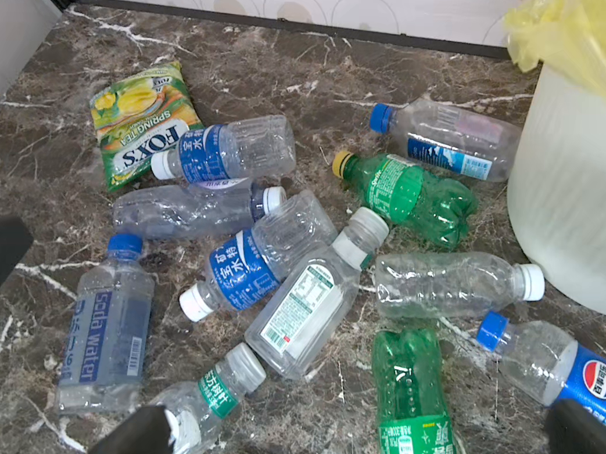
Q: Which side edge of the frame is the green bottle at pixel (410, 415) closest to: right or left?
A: Right
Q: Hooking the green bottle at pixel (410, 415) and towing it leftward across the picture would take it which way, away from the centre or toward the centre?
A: Toward the centre
